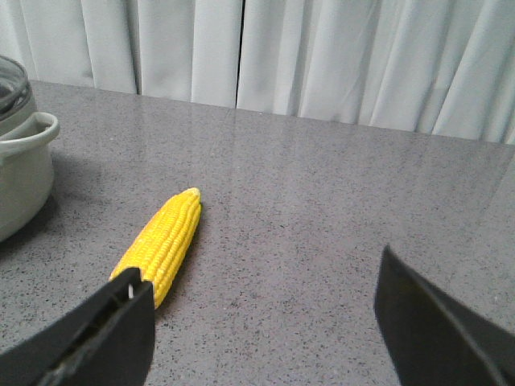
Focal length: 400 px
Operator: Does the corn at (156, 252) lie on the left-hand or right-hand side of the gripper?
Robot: left
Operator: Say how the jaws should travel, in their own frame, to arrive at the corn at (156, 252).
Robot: left 9.4 centimeters, then down 11.3 centimeters, then forward 21.5 centimeters
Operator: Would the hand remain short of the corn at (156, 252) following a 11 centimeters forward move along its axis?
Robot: yes
